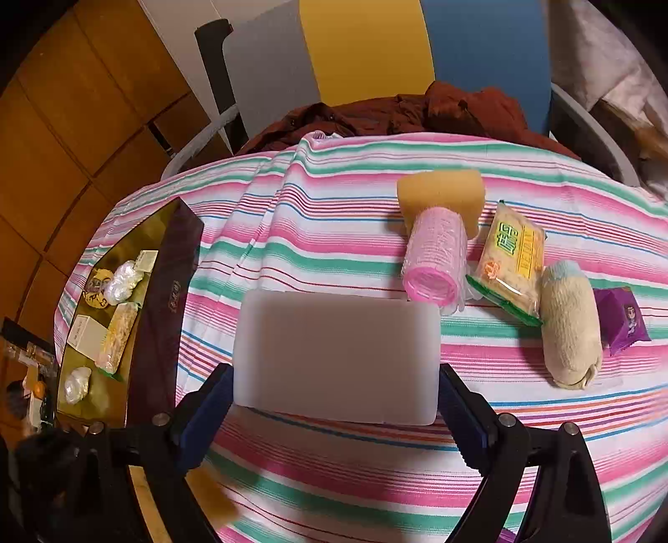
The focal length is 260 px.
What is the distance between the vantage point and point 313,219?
247 mm

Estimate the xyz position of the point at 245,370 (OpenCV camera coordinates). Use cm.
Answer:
(-3.9, 3.4, 10.6)

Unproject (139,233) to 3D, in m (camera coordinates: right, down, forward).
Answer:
(-0.290, -0.089, 0.299)

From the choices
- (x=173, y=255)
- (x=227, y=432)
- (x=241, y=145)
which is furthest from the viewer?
(x=241, y=145)

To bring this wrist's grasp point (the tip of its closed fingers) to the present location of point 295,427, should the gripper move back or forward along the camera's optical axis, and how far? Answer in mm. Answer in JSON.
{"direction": "forward", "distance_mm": 26}

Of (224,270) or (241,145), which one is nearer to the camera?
(224,270)

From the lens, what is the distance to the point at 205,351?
0.199m

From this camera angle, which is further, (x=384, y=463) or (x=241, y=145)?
(x=241, y=145)

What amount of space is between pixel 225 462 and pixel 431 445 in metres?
0.144

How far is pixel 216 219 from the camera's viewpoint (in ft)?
1.011

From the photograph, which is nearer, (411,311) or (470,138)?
(411,311)

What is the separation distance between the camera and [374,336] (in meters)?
0.108

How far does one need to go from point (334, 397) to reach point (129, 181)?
1.306m

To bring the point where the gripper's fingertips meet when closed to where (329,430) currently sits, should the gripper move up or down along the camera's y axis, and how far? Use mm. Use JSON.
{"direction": "down", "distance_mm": 52}

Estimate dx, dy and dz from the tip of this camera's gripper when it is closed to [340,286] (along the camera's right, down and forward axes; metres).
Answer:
(0.005, -0.041, 0.073)

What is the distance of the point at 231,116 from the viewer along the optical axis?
2.580 ft

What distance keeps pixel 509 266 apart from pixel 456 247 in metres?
0.042

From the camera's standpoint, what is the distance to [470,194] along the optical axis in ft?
0.497

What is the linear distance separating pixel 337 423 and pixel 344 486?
1.74 inches

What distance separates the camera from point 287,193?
24.6 cm

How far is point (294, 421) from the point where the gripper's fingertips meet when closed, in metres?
0.064

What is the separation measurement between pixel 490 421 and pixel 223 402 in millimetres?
101

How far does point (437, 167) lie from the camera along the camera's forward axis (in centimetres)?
23.9

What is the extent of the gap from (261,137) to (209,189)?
0.284 metres

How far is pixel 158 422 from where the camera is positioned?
63 mm

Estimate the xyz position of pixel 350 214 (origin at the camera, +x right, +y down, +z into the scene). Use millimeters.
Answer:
(17, -74, 237)

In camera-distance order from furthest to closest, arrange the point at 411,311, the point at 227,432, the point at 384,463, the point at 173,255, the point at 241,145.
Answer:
the point at 241,145, the point at 173,255, the point at 227,432, the point at 384,463, the point at 411,311
